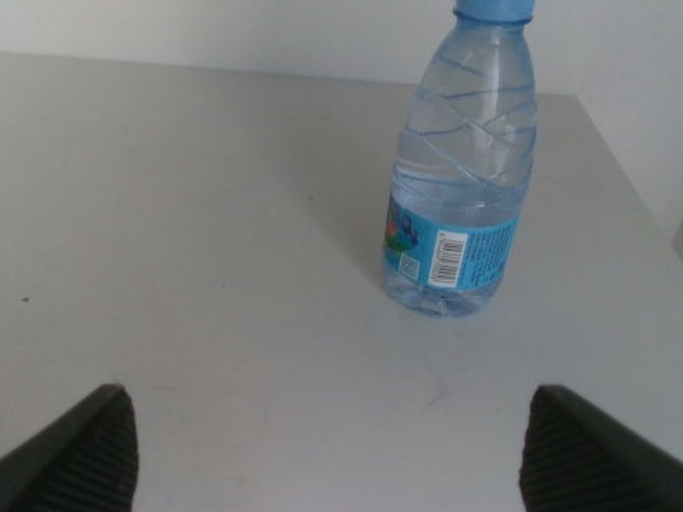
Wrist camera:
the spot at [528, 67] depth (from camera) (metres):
0.28
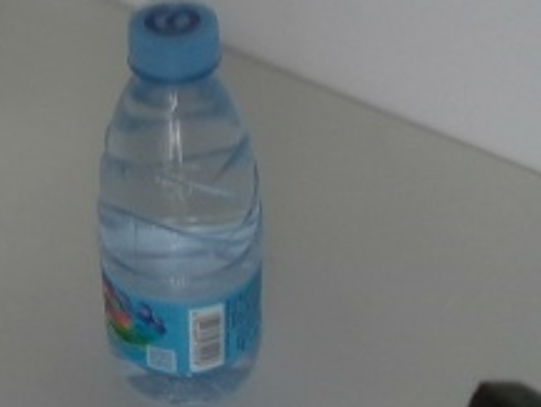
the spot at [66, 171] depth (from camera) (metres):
0.60
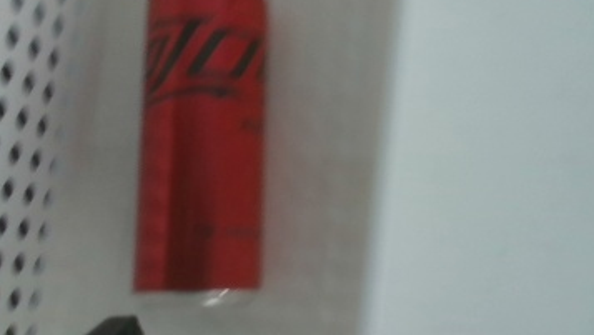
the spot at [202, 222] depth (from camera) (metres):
0.31
